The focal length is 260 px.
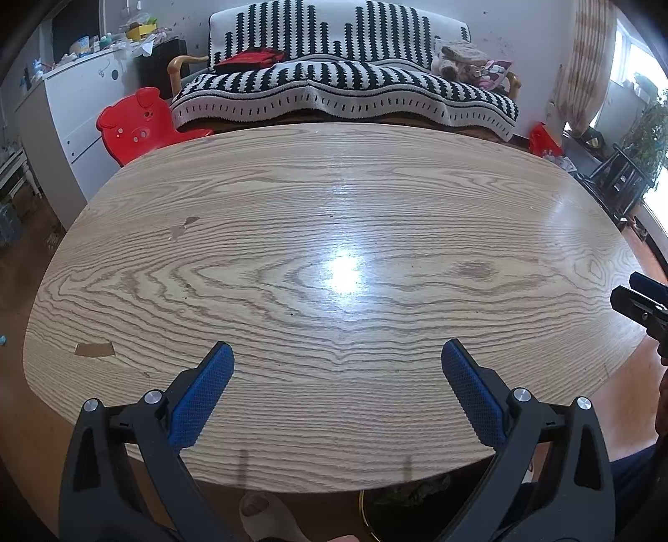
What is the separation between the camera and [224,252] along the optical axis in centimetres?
23.8

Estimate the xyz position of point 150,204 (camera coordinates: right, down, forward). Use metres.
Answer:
(-0.264, -0.094, 0.291)

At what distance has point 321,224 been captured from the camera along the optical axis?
26.5 centimetres

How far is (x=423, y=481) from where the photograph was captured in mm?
121

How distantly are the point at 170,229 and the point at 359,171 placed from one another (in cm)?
25.4

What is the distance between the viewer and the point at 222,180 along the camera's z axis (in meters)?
0.32

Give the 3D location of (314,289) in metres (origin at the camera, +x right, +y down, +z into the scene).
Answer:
(-0.017, 0.016, 0.214)

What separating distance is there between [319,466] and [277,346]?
0.09m

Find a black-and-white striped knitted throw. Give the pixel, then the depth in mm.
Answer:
(342, 92), 824 mm

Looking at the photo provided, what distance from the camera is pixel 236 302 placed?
0.20 m

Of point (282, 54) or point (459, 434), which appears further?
point (282, 54)

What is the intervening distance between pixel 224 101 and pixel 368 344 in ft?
3.46

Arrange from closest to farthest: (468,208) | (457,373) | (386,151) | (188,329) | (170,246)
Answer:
(457,373)
(188,329)
(170,246)
(468,208)
(386,151)

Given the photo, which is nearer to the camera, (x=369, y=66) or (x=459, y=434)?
(x=459, y=434)

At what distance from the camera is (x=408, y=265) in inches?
9.18

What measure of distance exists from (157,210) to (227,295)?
19.6 cm

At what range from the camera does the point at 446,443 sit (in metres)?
0.14

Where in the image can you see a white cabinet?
(75, 113)

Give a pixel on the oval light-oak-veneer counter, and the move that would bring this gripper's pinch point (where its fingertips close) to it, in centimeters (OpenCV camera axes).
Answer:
(334, 234), offset (0.1, -7.1, 12.5)

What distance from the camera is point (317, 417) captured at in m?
0.15

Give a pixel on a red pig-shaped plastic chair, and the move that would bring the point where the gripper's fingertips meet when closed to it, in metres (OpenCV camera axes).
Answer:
[136,125], offset (-0.770, -0.599, 0.521)
